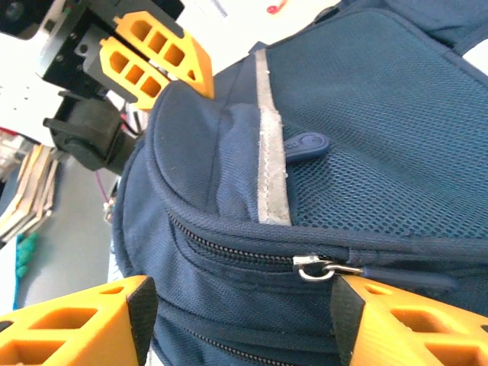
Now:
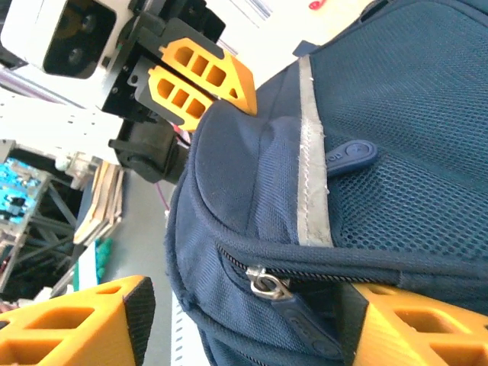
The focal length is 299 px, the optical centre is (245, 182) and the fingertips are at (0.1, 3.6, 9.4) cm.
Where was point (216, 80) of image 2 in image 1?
[175, 60]
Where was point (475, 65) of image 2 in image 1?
[410, 73]
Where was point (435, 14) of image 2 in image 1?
[379, 24]
